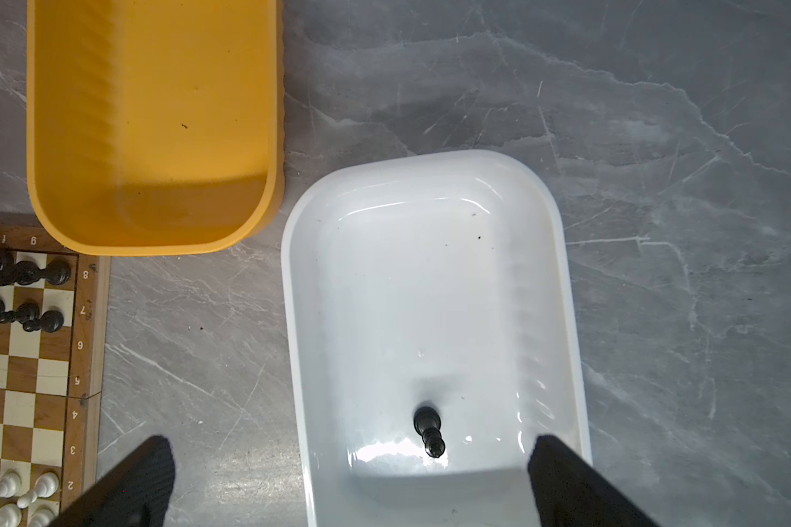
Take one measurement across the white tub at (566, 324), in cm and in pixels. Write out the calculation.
True size ≈ 16.4 cm
Edges: (292, 389), (580, 358)
Apparent size = √((580 − 292)² + (389 − 358)²) = 290 px
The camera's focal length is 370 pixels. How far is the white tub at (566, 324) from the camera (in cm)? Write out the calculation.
Depth = focal length × true size ÷ apparent size = 370 × 16.4 ÷ 290 = 20.9 cm
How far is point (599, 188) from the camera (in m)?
0.27
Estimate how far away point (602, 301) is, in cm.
26.9
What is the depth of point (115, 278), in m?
0.30
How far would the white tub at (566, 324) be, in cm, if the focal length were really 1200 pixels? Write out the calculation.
Depth = focal length × true size ÷ apparent size = 1200 × 16.4 ÷ 290 = 67.9 cm
